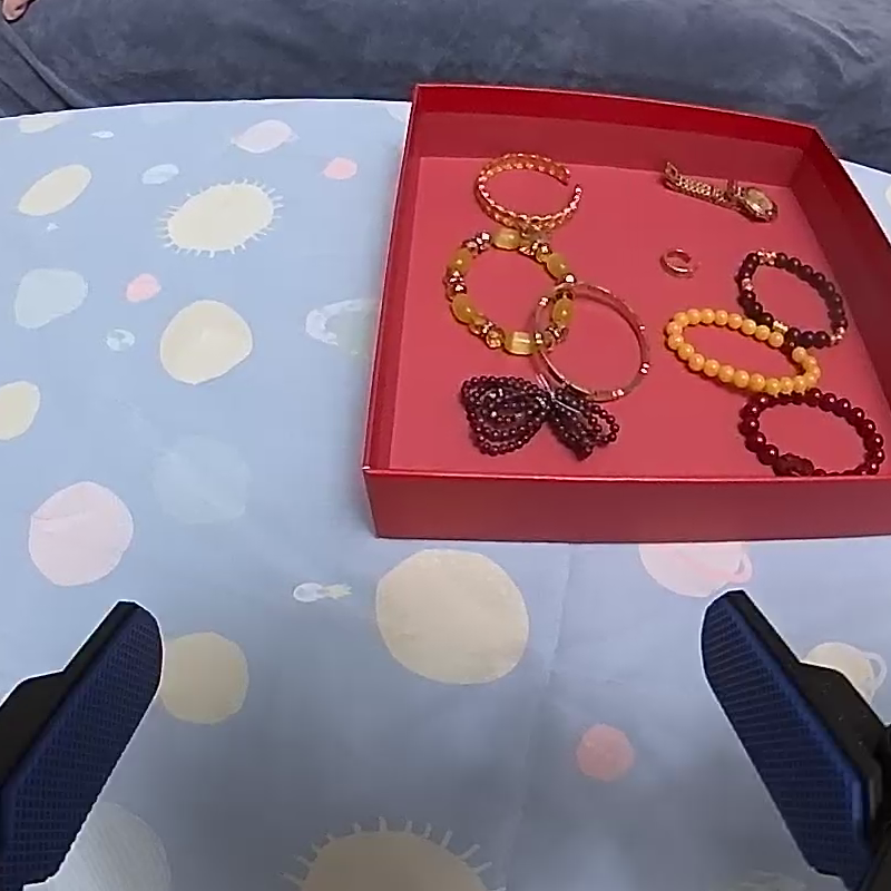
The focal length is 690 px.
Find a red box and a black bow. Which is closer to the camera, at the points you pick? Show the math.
Red box: pixel (613, 159), depth ≈ 36.8 cm
Black bow: pixel (508, 410), depth ≈ 26.9 cm
Depths: 26.9 < 36.8
Closer: black bow
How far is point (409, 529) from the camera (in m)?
0.235
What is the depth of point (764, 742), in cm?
7.9
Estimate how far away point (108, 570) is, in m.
0.234
